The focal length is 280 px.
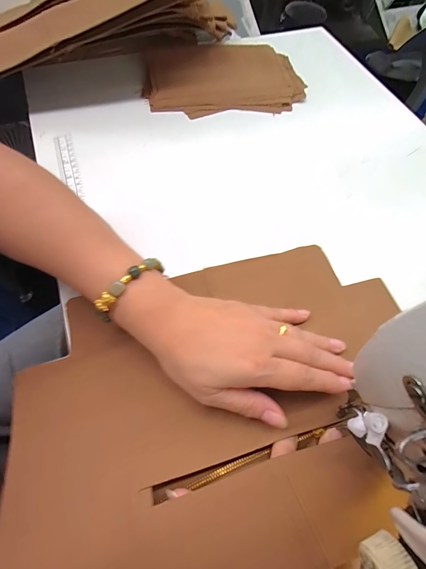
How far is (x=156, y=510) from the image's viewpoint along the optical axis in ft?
0.600

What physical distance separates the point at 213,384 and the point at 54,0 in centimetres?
48.1

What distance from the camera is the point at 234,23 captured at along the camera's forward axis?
1.426ft

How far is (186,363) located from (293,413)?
0.099 m

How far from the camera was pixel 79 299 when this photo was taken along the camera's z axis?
0.266 m

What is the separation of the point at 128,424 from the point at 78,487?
0.049 metres

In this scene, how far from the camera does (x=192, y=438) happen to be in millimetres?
218

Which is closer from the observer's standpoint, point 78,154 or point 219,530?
point 219,530

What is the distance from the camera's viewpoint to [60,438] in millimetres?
214

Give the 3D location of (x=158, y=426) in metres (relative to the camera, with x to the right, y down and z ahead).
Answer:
(-0.044, 0.113, 0.223)

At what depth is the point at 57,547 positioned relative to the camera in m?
0.172

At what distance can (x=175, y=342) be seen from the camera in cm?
21.6

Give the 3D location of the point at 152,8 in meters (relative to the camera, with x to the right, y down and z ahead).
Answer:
(-0.071, -0.325, 0.331)

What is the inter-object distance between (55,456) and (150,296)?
0.447 ft

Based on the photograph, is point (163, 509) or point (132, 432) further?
point (132, 432)

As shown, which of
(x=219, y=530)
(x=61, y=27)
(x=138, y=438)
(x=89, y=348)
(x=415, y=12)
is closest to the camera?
(x=219, y=530)

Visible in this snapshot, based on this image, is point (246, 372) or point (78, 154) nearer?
point (246, 372)

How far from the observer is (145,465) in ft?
0.672

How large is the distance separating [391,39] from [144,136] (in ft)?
2.406

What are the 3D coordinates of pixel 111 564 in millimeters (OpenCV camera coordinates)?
(-59, 163, 164)

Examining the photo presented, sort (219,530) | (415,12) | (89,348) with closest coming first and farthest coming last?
(219,530) → (89,348) → (415,12)

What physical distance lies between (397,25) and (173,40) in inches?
25.22

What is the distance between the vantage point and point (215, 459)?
208mm
